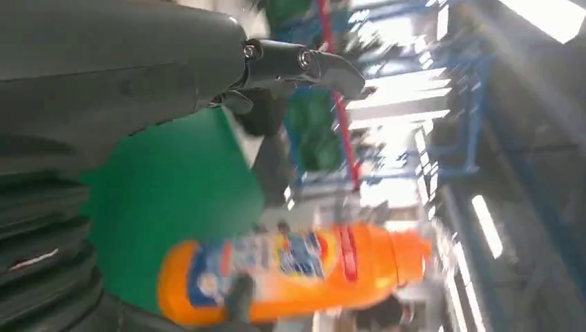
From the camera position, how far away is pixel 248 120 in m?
0.809

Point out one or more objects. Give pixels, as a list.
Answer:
- bottle (290, 270)
